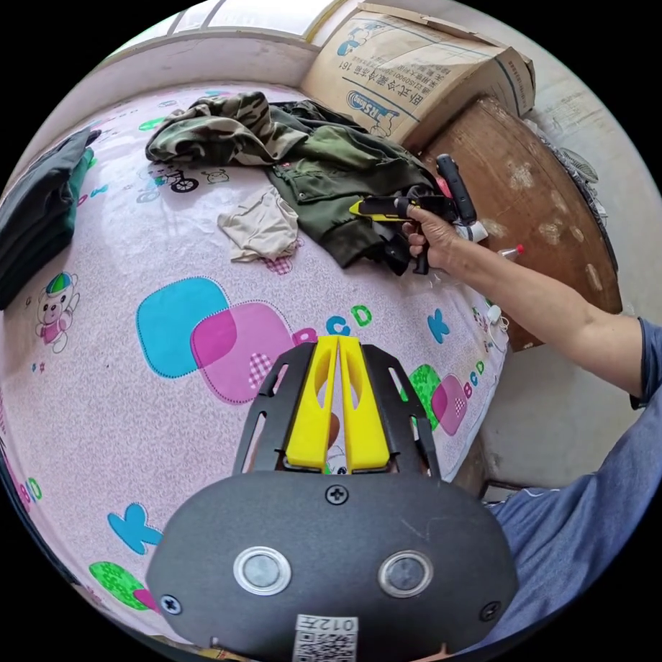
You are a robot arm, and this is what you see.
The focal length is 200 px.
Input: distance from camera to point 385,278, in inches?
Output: ~16.7 inches
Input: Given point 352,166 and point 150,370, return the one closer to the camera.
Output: Point 150,370
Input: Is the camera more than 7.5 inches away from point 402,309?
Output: Yes
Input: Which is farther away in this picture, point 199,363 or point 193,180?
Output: Point 193,180
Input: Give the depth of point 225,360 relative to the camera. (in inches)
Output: ~9.3 inches
